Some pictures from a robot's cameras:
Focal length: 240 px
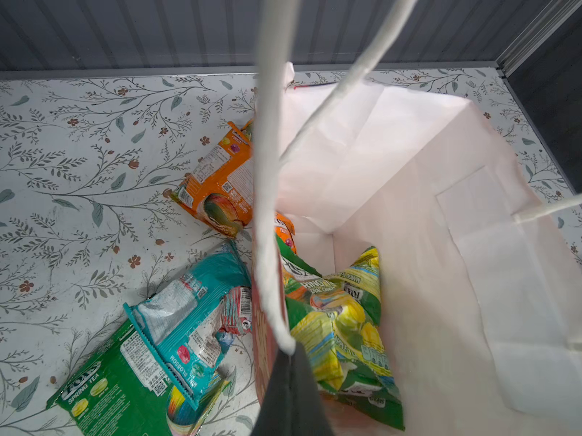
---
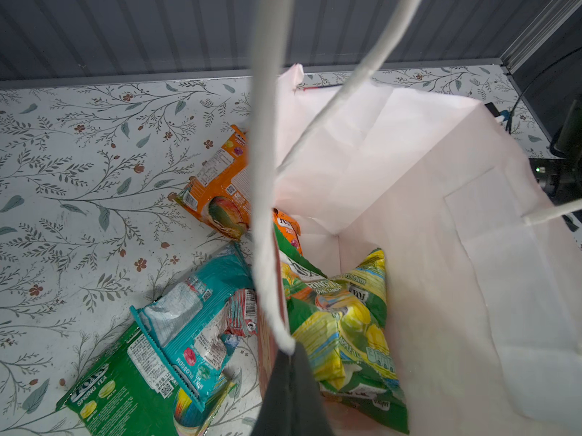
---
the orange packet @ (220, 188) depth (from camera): 13.8 inches.
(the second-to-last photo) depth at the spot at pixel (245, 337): 13.0 inches.
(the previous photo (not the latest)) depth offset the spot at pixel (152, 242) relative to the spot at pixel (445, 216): 6.9 inches.
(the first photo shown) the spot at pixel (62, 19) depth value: 15.6 inches.
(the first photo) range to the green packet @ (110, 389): 10.5 inches.
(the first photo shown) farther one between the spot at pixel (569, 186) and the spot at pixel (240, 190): The spot at pixel (569, 186).
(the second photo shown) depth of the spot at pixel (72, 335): 12.1 inches.
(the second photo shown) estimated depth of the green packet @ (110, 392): 10.6 inches.
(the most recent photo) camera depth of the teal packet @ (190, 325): 11.2 inches.
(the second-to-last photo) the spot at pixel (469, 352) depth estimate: 6.6 inches.
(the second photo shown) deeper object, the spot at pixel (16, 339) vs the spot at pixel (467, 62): The spot at pixel (467, 62).
